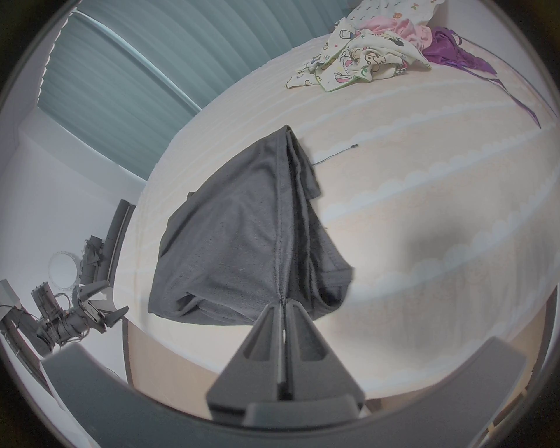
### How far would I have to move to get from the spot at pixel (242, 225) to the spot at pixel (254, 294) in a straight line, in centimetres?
7.3

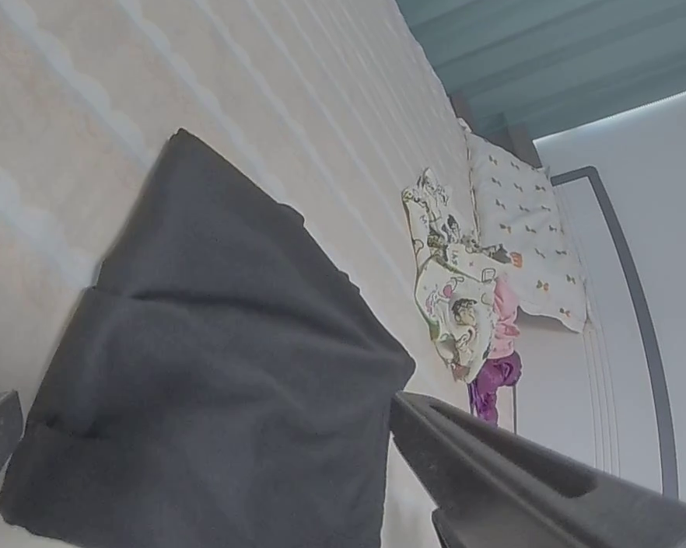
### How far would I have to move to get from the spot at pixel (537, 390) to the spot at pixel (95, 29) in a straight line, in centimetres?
134.8

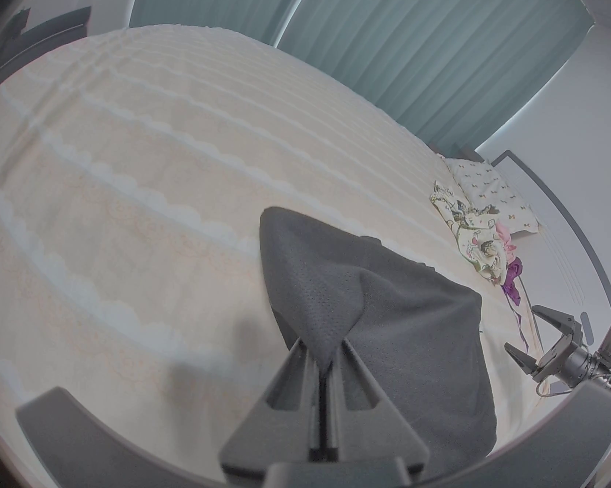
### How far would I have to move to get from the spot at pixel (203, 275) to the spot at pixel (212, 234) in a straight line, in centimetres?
3.1

